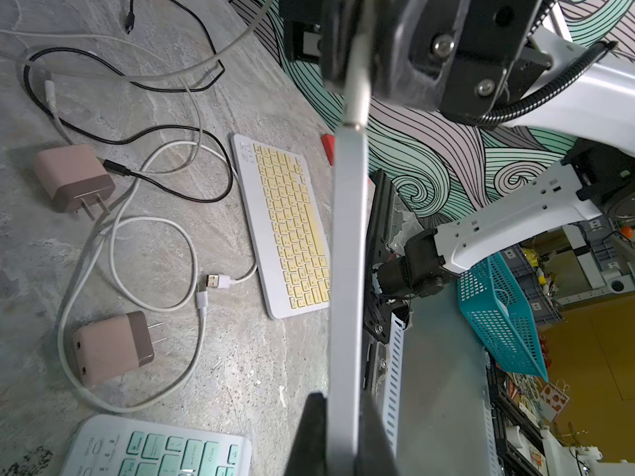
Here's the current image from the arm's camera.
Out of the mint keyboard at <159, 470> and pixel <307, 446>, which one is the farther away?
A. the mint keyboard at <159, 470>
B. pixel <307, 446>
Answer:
A. the mint keyboard at <159, 470>
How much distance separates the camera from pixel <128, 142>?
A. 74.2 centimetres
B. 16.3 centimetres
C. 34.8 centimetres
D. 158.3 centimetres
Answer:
C. 34.8 centimetres
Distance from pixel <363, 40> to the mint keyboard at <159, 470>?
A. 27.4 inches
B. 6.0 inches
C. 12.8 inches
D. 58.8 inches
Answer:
C. 12.8 inches
